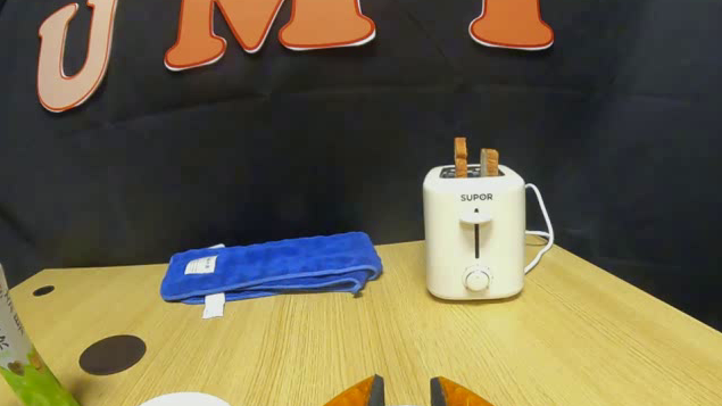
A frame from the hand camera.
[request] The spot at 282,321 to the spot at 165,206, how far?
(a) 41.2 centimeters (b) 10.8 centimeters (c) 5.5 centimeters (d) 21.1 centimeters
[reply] (a)
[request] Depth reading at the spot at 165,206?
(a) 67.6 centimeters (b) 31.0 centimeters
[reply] (a)
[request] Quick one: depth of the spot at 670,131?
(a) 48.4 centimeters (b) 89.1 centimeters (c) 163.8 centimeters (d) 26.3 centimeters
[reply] (a)
